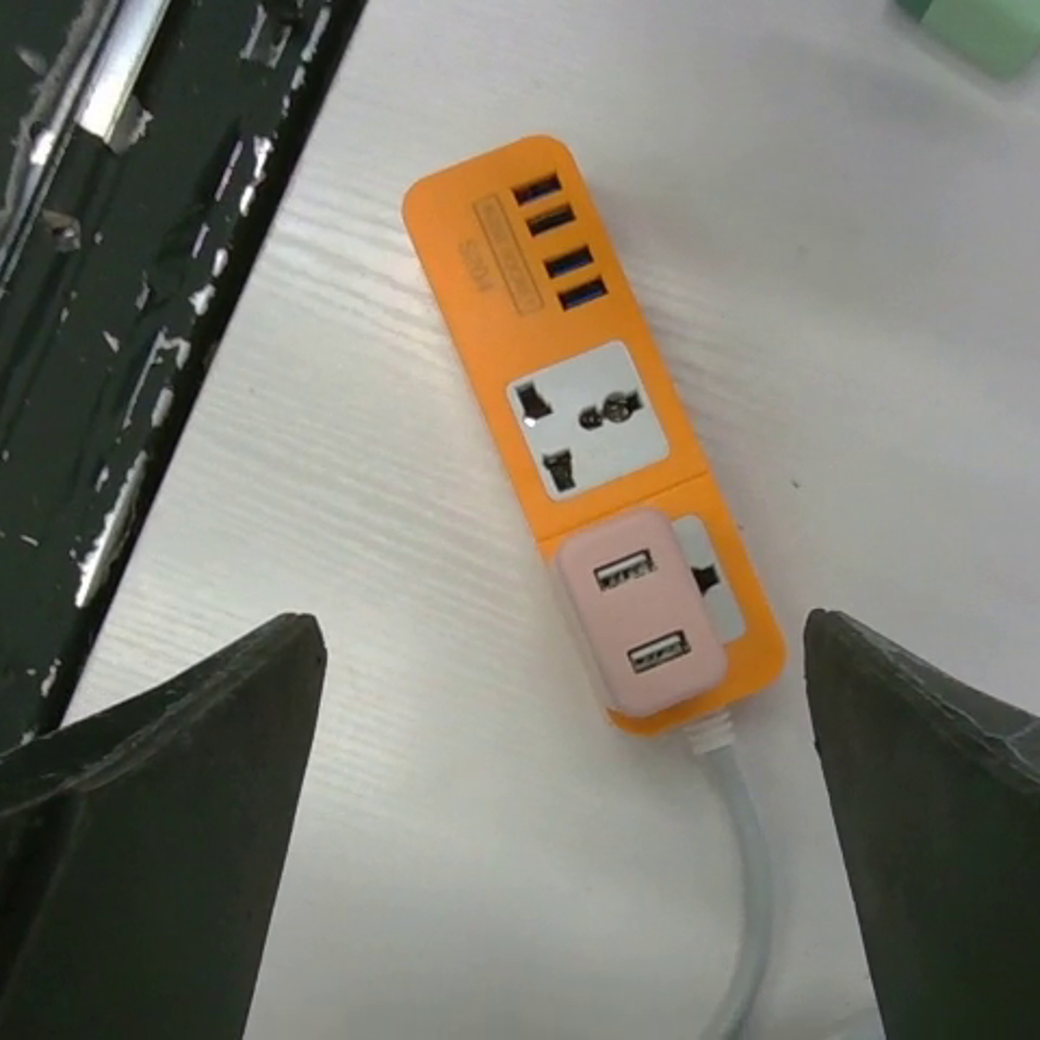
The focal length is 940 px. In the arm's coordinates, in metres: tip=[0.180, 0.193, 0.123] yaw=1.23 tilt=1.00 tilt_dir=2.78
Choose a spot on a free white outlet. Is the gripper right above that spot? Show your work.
Free white outlet: pixel (581, 401)
Spot straight below the gripper: (551, 628)
Gap right in the picture ≈ 0.008 m
Gap up in the picture ≈ 0.059 m
Picture right, in the arm's axes = (cos(yaw), sin(yaw)) = (cos(1.23), sin(1.23)) = (0.334, 0.942)
Picture up, in the arm's axes = (-sin(yaw), cos(yaw)) = (-0.942, 0.334)
Move = gap right × picture right + gap up × picture up = 0.008 × (0.334, 0.942) + 0.059 × (-0.942, 0.334) = (-0.053, 0.027) m
Target = tip + move = (0.180, 0.193) + (-0.053, 0.027) = (0.127, 0.220) m
Length of the move = √((-0.053)² + 0.027²) = 0.059 m
Lined up (within 0.02 m)? 0.059 ≥ 0.02, so no
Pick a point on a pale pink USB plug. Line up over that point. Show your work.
Pale pink USB plug: pixel (627, 575)
Spot straight below the gripper: (551, 628)
Gap right in the picture ≈ 0.015 m
Gap up in the picture ≈ 0.012 m
Picture right, in the arm's axes = (cos(yaw), sin(yaw)) = (cos(1.23), sin(1.23)) = (0.334, 0.942)
Picture up, in the arm's axes = (-sin(yaw), cos(yaw)) = (-0.942, 0.334)
Move = gap right × picture right + gap up × picture up = 0.015 × (0.334, 0.942) + 0.012 × (-0.942, 0.334) = (-0.006, 0.018) m
Target = tip + move = (0.180, 0.193) + (-0.006, 0.018) = (0.174, 0.211) m
Length of the move = √((-0.006)² + 0.018²) = 0.019 m
Lined up to begin with (within 0.02 m)? 0.019 < 0.02, so yes
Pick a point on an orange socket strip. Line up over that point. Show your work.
Orange socket strip: pixel (516, 254)
Spot straight below the gripper: (551, 628)
Gap right in the picture ≈ -0.009 m
Gap up in the picture ≈ 0.099 m
Picture right, in the arm's axes = (cos(yaw), sin(yaw)) = (cos(1.23), sin(1.23)) = (0.334, 0.942)
Picture up, in the arm's axes = (-sin(yaw), cos(yaw)) = (-0.942, 0.334)
Move = gap right × picture right + gap up × picture up = -0.009 × (0.334, 0.942) + 0.099 × (-0.942, 0.334) = (-0.096, 0.025) m
Target = tip + move = (0.180, 0.193) + (-0.096, 0.025) = (0.084, 0.218) m
Length of the move = √((-0.096)² + 0.025²) = 0.099 m
Lined up to begin with (within 0.02 m)? 0.099 ≥ 0.02, so no
